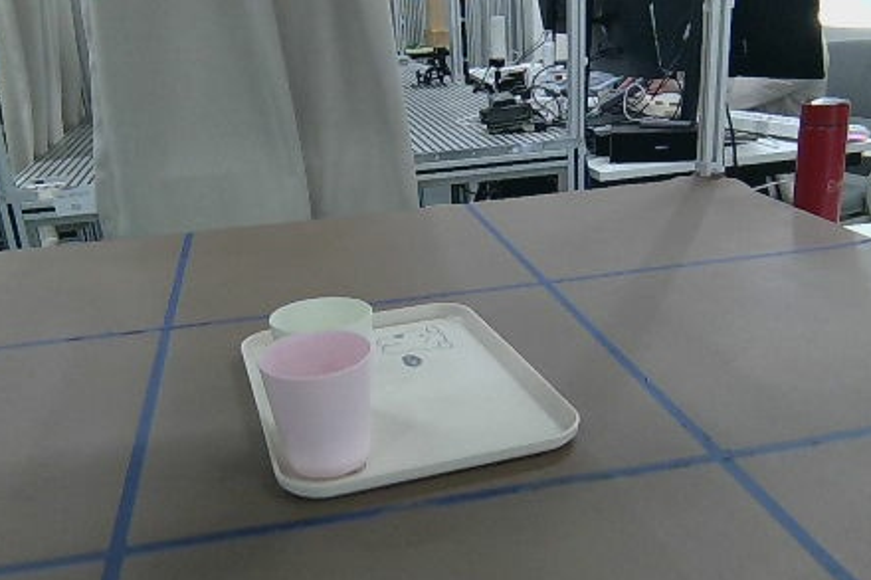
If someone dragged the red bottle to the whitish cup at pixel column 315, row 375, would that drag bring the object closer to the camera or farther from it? closer
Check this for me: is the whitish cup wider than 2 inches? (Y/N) Y
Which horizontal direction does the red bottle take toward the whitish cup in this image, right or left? left
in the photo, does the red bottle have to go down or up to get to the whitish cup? down
